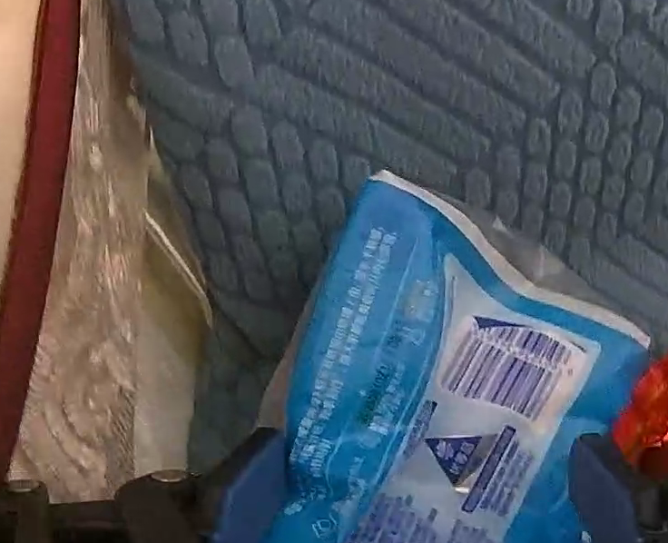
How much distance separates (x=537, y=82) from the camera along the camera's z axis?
153mm

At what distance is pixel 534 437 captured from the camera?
13.1cm

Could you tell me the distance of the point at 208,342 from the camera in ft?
0.641

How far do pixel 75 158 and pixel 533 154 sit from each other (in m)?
0.111

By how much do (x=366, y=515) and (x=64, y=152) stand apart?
0.088 m

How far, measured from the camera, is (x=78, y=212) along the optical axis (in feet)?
0.394

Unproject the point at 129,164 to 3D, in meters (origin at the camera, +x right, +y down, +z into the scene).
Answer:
(-0.045, -0.023, 0.142)

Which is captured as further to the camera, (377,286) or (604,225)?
(604,225)

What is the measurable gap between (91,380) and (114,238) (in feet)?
0.098

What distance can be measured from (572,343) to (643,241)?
0.076 metres

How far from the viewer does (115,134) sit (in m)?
0.136

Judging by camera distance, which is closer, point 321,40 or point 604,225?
point 321,40

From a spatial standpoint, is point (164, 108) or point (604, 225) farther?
point (604, 225)

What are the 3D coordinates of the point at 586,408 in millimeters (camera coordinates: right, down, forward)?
(52, 28, 133)

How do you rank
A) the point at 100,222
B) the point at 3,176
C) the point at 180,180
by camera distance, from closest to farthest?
the point at 3,176 < the point at 100,222 < the point at 180,180

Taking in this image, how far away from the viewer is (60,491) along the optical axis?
107 mm

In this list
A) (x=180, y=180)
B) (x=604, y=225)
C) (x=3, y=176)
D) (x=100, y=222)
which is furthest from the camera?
(x=604, y=225)

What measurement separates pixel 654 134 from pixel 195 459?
156mm

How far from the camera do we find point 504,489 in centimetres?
12.9

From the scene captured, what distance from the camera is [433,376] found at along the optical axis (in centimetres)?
13.1

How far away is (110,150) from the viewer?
133 mm

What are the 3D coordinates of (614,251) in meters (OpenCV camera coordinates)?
(0.084, -0.007, 0.193)

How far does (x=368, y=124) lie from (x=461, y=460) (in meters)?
0.079
